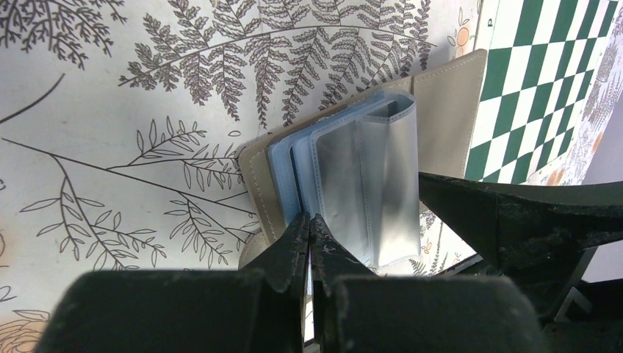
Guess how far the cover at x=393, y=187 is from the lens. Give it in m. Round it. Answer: 0.16 m
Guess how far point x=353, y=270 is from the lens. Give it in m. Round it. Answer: 0.08 m
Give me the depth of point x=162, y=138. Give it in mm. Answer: 107 mm
